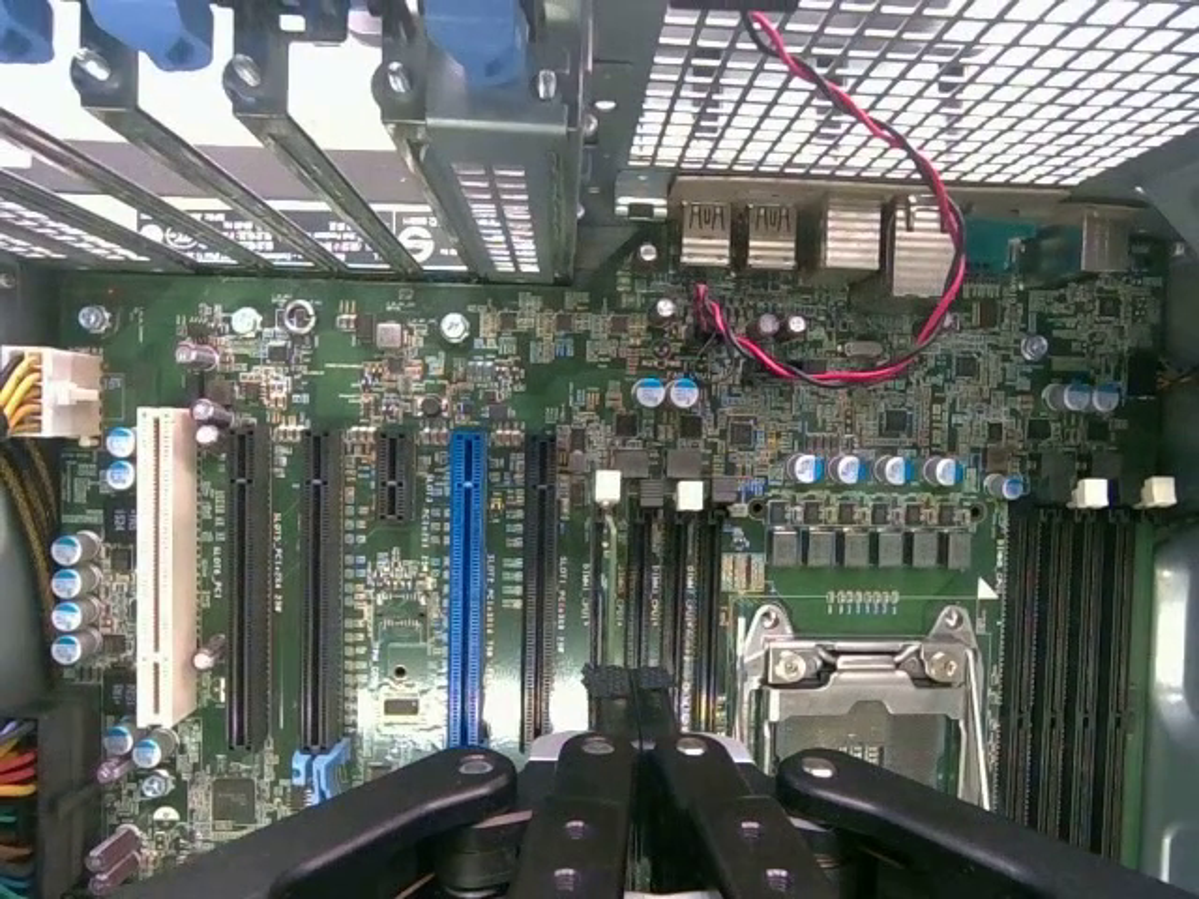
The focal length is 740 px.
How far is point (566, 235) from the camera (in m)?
0.163
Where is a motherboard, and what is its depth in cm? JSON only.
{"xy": [443, 497], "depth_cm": 21.2}
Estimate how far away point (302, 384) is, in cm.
20.9
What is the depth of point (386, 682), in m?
0.213
